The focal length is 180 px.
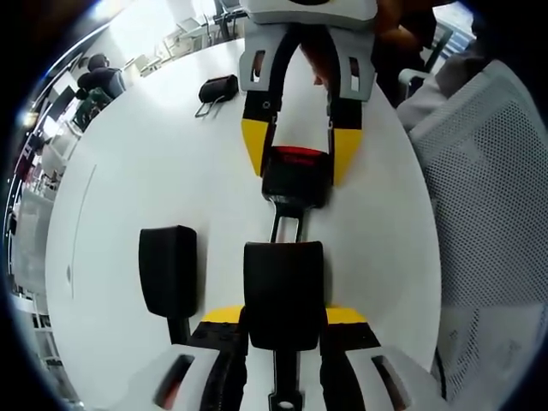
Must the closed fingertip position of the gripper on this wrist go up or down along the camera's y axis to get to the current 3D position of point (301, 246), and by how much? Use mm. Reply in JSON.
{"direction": "up", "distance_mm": 42}

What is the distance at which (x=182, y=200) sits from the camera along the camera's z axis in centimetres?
16.1

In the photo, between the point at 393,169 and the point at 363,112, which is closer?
the point at 393,169

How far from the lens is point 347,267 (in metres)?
0.129

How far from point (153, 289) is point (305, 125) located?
0.210 m

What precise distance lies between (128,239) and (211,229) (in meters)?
0.120

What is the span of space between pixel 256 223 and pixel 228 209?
0.029 metres

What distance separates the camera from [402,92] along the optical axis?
1.419ft

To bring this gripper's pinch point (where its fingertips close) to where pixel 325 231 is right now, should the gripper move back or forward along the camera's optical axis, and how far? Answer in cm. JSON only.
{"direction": "forward", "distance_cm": 2.3}

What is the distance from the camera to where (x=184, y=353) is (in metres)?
0.050

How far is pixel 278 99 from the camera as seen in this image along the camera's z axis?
0.113 metres

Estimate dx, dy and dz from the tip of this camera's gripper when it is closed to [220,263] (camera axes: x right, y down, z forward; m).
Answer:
(-0.054, -0.021, 0.023)

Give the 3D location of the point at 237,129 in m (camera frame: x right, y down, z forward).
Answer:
(-0.049, -0.097, 0.181)

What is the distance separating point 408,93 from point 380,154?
1.943ft

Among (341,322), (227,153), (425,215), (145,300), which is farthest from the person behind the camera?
(227,153)

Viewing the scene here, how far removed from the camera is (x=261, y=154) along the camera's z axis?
0.132 metres

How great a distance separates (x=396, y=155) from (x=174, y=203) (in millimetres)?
233

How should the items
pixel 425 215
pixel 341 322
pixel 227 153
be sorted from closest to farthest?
pixel 341 322 < pixel 425 215 < pixel 227 153

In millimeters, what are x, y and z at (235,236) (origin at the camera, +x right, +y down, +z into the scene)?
(-38, 16, 144)

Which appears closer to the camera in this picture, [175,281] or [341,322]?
[341,322]

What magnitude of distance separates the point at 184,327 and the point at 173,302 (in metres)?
0.031

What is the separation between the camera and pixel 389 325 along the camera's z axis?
0.359 feet

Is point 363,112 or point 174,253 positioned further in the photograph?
point 363,112

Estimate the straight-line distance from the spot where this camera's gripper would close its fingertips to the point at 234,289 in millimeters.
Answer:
44

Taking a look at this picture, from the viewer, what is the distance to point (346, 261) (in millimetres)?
130

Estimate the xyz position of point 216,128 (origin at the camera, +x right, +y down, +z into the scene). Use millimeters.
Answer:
(-78, -106, 186)

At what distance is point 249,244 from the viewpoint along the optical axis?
112 mm
